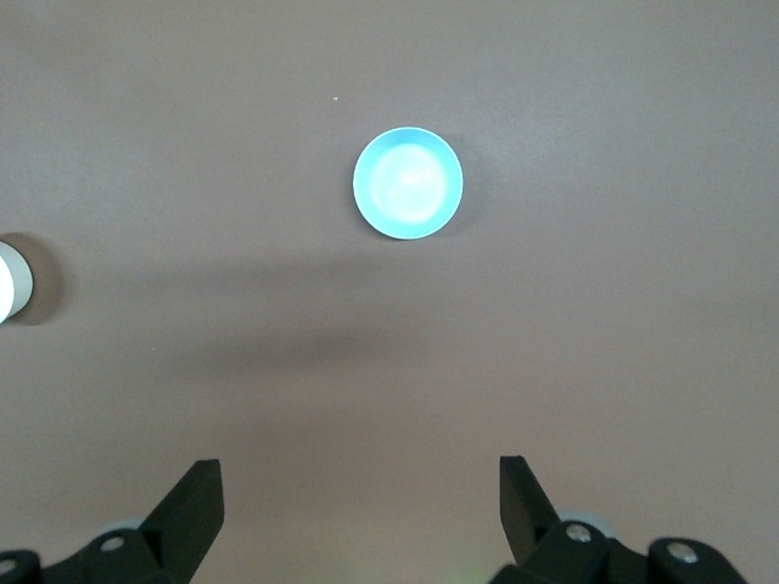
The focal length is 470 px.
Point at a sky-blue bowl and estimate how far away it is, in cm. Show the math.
Position in the image: (408, 183)
Edges: (407, 127), (407, 239)
Span in the image = 239 - 127 = 112 px
Physical span: about 12.5 cm
Depth = focal length * physical span / span in the image = 470 * 12.5 / 112 = 52.5 cm
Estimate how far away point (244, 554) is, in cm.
65.4
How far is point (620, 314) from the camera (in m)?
0.572
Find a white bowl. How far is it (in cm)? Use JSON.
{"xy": [11, 296], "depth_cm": 53.9}
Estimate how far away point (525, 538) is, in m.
0.119
